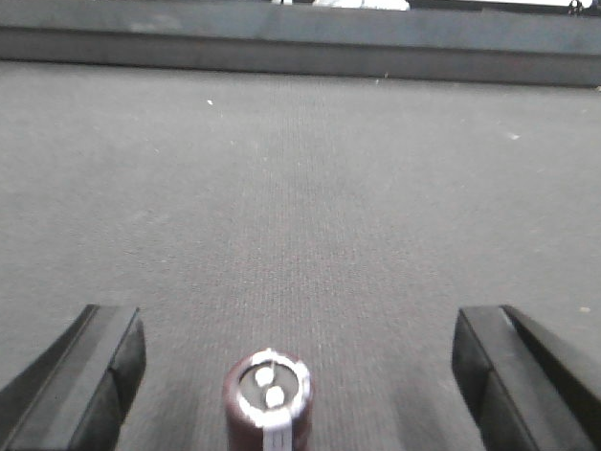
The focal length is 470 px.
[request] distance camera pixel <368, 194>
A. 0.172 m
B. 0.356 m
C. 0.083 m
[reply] B. 0.356 m
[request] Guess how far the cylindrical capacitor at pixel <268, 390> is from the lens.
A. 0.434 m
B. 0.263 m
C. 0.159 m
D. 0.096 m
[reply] C. 0.159 m
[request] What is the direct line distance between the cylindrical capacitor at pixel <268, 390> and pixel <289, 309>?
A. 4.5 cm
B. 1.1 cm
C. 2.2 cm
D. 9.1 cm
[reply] D. 9.1 cm
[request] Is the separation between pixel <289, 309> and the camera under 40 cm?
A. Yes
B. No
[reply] A. Yes
